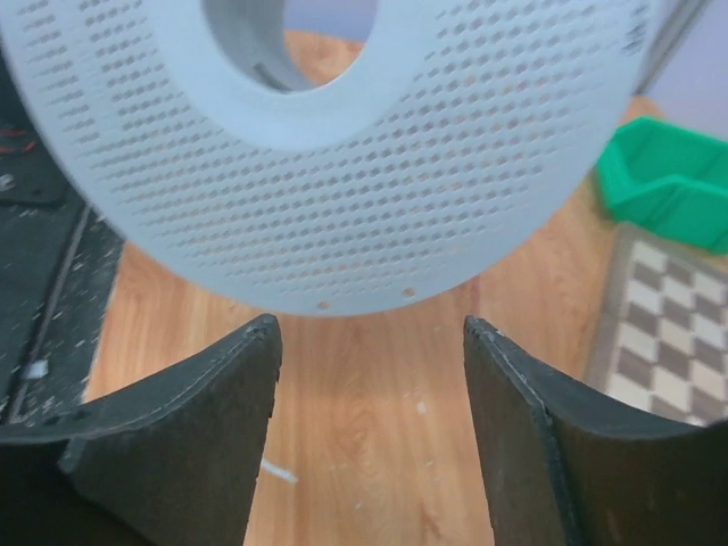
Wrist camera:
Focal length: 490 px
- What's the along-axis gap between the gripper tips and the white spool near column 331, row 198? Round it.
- Approx. 3 cm.
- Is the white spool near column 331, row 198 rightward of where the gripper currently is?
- Nope.
